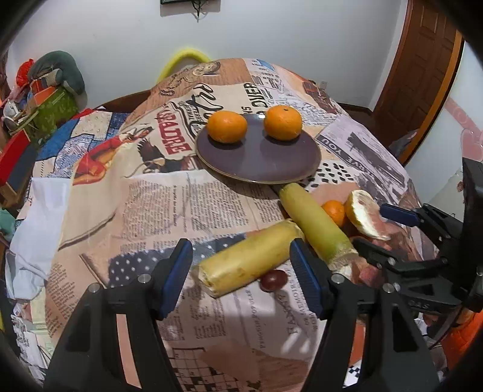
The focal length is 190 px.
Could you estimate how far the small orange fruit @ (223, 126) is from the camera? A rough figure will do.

26 centimeters

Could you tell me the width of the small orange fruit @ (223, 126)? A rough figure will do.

6 centimeters

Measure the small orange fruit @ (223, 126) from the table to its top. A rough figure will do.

4 centimeters

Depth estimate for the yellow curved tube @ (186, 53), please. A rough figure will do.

100 centimeters

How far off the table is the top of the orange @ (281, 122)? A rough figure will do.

5 centimeters

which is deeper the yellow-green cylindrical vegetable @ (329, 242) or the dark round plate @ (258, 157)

the dark round plate

